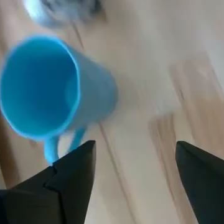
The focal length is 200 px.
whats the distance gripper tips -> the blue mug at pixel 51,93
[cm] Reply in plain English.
15.7 cm, roughly.
